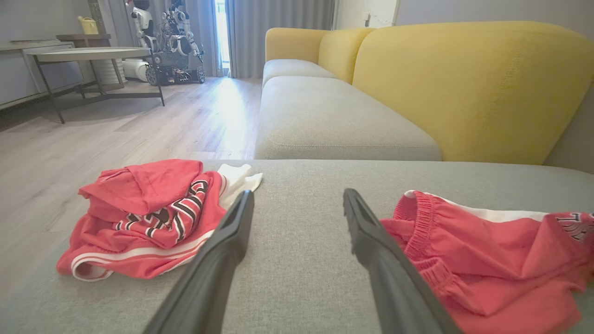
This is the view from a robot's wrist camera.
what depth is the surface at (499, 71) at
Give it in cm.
55.8 cm
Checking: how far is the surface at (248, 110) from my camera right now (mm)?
2067 mm
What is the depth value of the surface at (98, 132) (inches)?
56.8 in
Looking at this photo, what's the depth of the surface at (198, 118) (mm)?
1786 mm
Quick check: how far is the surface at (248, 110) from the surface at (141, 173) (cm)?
189.6 cm
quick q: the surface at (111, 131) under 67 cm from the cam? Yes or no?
no
